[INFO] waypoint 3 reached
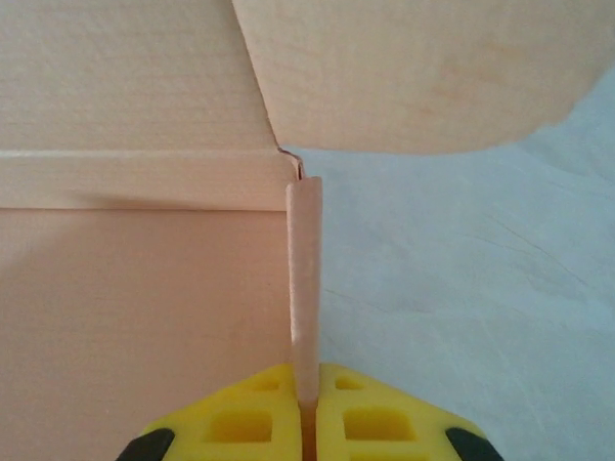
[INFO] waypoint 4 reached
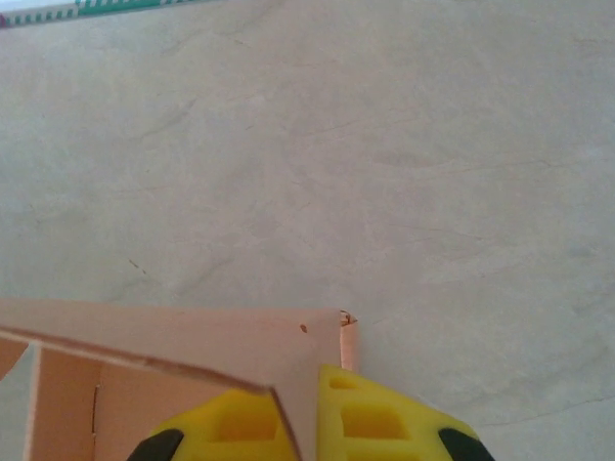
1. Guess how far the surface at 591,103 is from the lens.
268 mm
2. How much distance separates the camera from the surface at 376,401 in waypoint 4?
72 mm
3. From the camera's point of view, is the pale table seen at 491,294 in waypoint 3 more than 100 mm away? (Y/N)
Y
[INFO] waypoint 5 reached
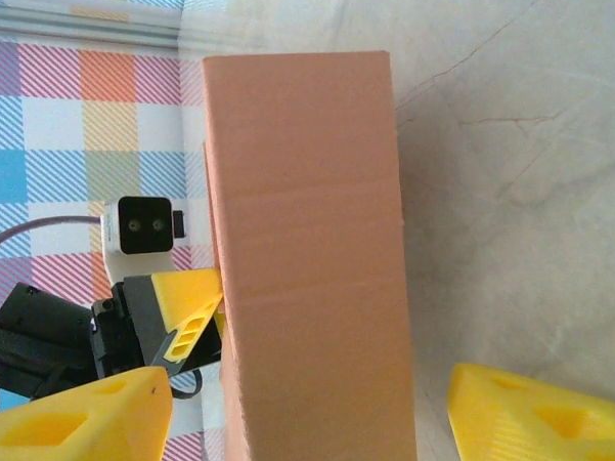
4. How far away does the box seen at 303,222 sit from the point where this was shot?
80 mm
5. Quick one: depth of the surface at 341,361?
83 mm
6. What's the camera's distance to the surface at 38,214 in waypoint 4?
299 mm
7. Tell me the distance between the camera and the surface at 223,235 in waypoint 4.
269 mm
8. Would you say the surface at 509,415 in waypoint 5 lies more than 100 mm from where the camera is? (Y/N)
N
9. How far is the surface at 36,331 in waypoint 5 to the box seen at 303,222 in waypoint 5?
286 mm
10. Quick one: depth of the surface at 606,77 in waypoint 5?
74 mm
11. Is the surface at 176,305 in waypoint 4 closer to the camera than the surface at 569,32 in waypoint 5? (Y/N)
N
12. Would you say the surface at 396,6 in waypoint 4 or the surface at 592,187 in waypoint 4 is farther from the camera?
The surface at 396,6 in waypoint 4
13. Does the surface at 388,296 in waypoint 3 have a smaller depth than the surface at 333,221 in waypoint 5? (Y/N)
N
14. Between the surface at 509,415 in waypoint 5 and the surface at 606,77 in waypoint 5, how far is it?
63 mm
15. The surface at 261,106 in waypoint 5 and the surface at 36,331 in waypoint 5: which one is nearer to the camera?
The surface at 261,106 in waypoint 5
